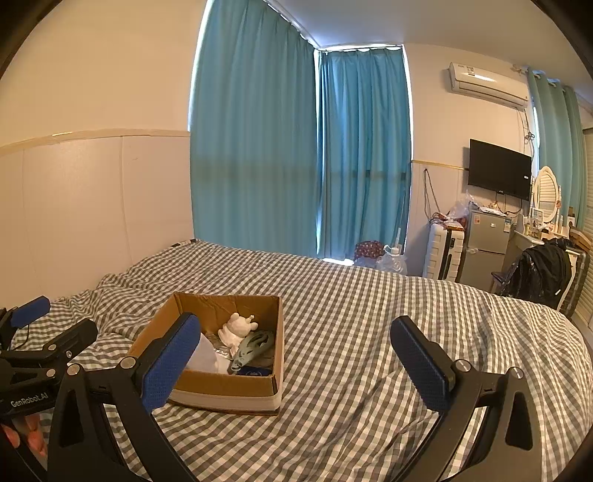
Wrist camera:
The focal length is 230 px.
Query: how far away is the point at (396, 110) from the camera in this shot
A: 6.1m
B: 2.7m
C: 4.1m
D: 1.8m
Result: D: 1.8m
Query: Distance, the point at (164, 314) to the point at (396, 110)?
A: 1.1m
B: 5.1m
C: 2.4m
Result: C: 2.4m
Query: Compute the depth difference, the point at (258, 61) minus the point at (164, 314).
A: 1.4m
B: 0.8m
C: 0.4m
D: 2.5m
Result: B: 0.8m
Query: Please verify whether the lens is less than 3.4m from the point at (434, 257).
A: Yes
B: No
Result: A: Yes
Query: Is it the point at (232, 282) or the point at (405, 197) that's closer to the camera?
A: the point at (405, 197)
B: the point at (232, 282)
Result: B: the point at (232, 282)
